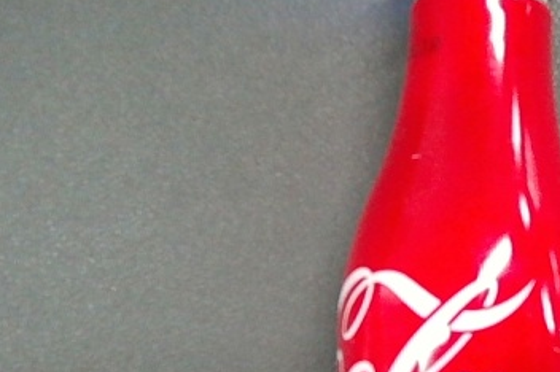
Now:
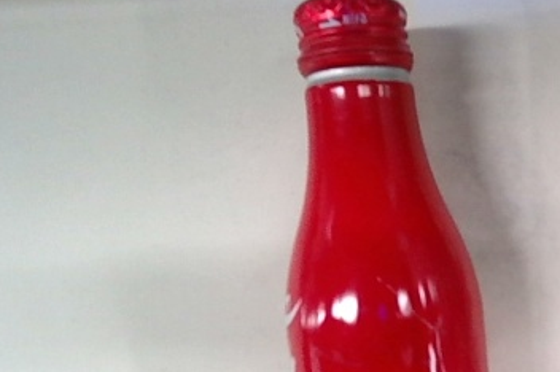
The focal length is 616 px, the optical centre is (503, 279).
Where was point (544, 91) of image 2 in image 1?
out of view
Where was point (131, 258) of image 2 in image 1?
out of view
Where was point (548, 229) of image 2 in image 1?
out of view
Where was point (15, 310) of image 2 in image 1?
out of view
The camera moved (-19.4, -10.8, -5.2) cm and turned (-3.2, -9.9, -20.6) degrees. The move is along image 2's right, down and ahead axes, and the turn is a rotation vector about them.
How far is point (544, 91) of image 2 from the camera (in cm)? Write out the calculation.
Match in image 1: out of view, so can't triangulate
Estimated depth ≈ 19.1 cm
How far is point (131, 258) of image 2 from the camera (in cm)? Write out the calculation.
Match in image 1: out of view, so can't triangulate
Estimated depth ≈ 20.5 cm
